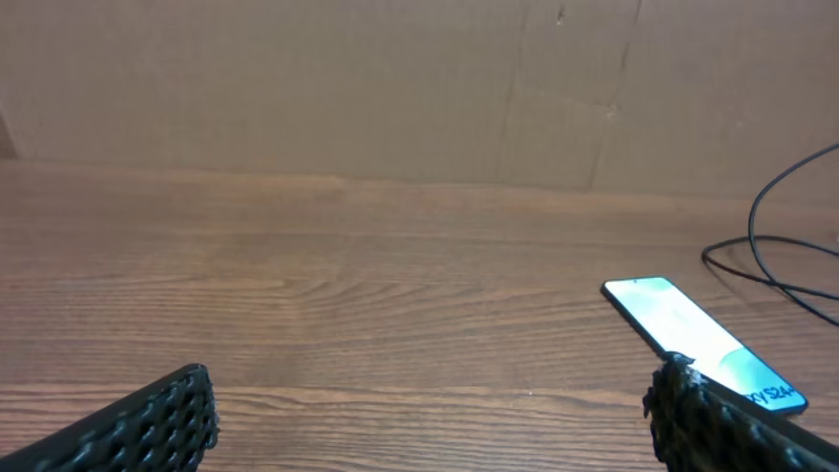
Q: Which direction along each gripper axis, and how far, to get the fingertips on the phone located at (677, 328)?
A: Right 22.3 centimetres / down 16.1 centimetres / forward 22.5 centimetres
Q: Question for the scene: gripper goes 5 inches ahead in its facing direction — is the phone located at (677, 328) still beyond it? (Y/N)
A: Y
